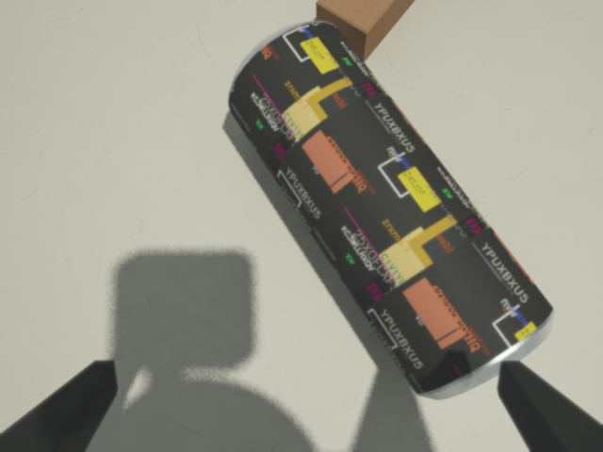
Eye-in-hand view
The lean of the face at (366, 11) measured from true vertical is 90°.
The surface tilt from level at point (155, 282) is 0°.
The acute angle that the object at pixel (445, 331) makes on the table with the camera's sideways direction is 58°.
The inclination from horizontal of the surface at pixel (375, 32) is 89°.
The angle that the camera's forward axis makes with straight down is 15°.
